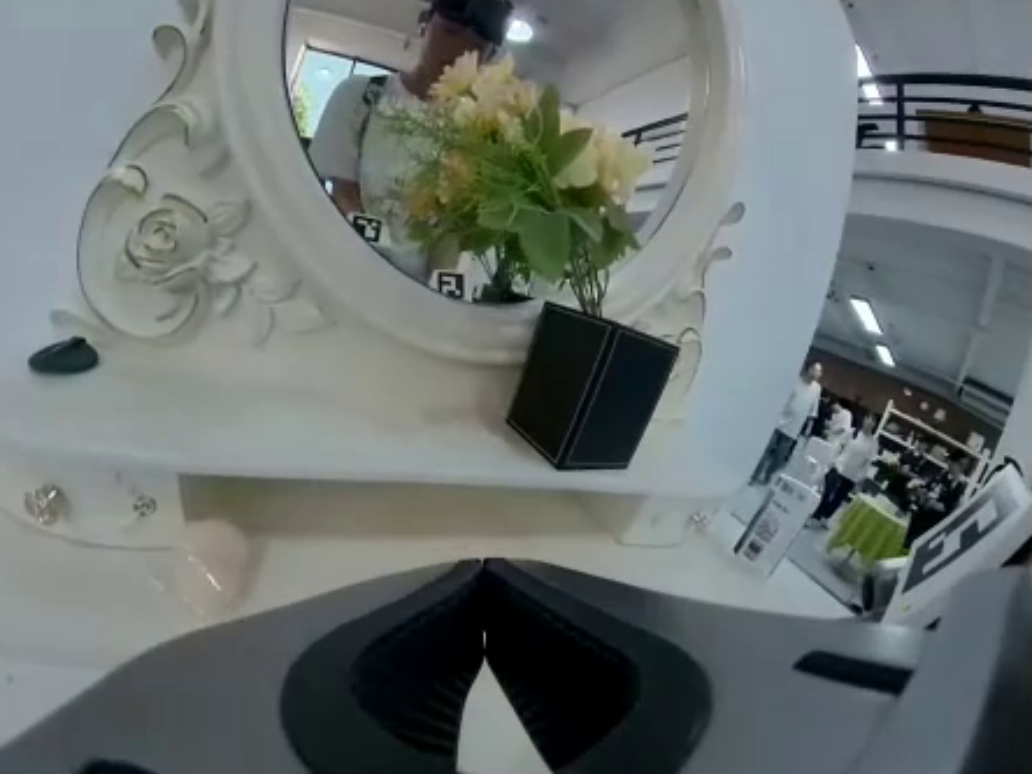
Measured side to side, is the black square vase located at <593, 377> larger than 0.07 m? Write 1 for yes and 0 for no.
1
depth from camera for the black square vase located at <593, 377>
Measure in meters.
0.241
